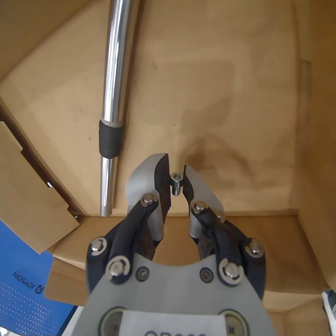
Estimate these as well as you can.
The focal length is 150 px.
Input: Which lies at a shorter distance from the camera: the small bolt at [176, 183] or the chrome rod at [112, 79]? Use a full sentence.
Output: Looking at the small bolt at [176, 183] and the chrome rod at [112, 79], the camera sits closer to the chrome rod.
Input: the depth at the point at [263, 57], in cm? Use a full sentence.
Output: The camera sees the point at [263, 57] at a depth of 8.1 centimeters.
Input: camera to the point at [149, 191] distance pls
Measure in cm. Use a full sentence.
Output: Along the camera's viewing axis, the point at [149, 191] is 10.0 centimeters out.
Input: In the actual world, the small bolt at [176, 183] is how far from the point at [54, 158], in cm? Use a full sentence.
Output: Between the small bolt at [176, 183] and the point at [54, 158], the distance is 15.9 centimeters.
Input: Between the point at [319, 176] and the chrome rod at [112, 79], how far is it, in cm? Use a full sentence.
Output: Measured point to point, the chrome rod at [112, 79] and the point at [319, 176] are 14.9 centimeters apart.
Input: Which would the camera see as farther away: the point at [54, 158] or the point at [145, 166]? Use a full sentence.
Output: Measured from the camera, the farther of the point at [54, 158] and the point at [145, 166] is the point at [54, 158].
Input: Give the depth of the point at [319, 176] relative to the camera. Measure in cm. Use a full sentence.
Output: The point at [319, 176] has a depth from the camera of 9.4 centimeters.
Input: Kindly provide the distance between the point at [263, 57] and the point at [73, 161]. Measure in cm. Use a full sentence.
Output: From the point at [263, 57] to the point at [73, 161] it is 19.5 centimeters.
